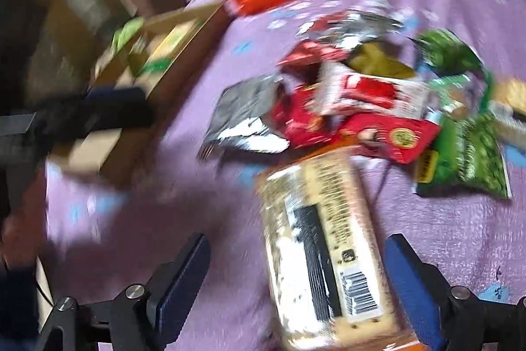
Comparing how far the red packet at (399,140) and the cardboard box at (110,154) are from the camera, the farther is the cardboard box.
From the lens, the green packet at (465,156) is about 12 cm away.
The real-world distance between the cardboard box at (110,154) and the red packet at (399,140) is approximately 24 cm.
